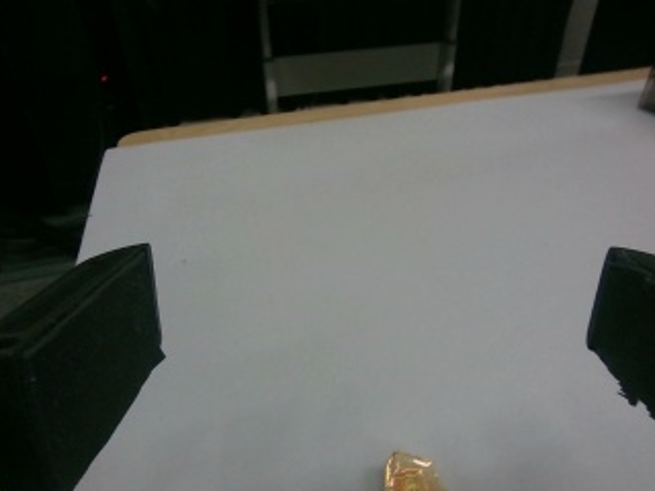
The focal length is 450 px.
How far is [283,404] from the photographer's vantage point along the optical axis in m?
0.20

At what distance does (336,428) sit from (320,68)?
1.71m

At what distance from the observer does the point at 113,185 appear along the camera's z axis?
373 mm

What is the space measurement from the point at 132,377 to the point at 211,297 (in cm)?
17.8

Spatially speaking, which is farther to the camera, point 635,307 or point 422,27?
point 422,27

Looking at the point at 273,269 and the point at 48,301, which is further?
the point at 273,269

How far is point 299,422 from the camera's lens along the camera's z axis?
0.19m

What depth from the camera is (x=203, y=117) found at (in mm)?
1673

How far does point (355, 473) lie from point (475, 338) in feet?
0.30

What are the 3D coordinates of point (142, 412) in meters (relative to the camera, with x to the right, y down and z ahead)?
(-0.081, 0.073, 0.195)

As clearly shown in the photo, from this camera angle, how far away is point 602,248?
0.28 m

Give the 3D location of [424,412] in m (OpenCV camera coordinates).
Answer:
(0.041, 0.071, 0.188)

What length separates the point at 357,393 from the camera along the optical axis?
0.648 ft

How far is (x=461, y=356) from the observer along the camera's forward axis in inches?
8.31

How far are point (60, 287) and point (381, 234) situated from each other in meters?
0.24

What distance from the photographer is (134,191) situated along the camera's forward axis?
363 mm

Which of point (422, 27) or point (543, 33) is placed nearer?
point (422, 27)

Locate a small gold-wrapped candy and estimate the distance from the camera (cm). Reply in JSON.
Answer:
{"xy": [412, 473], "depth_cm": 15.5}
